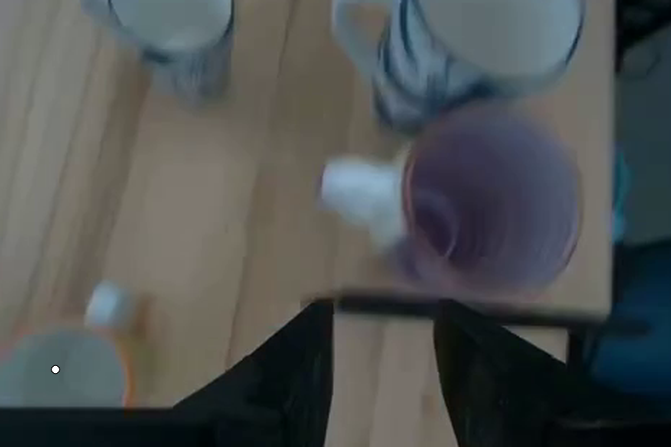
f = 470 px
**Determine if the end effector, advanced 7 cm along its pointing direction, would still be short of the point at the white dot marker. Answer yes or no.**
yes

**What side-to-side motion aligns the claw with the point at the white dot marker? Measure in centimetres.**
left by 19.7 cm

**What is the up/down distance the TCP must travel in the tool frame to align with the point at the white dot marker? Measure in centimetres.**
down by 11.9 cm

